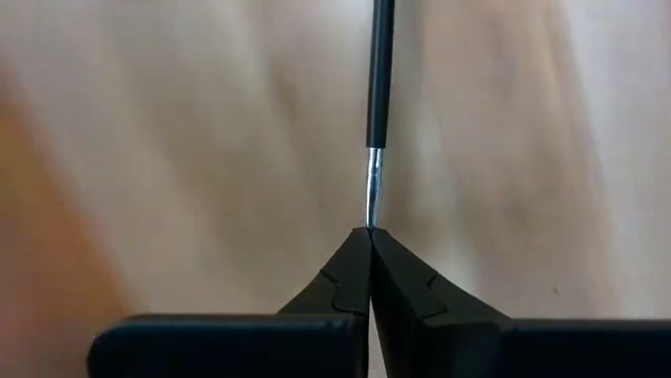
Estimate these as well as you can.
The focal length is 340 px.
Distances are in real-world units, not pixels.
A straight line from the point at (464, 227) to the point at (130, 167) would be 11.3 cm long.
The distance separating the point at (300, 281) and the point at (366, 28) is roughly 8.4 cm.
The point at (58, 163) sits 11.5 cm from the camera.
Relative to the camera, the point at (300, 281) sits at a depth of 11.7 cm.
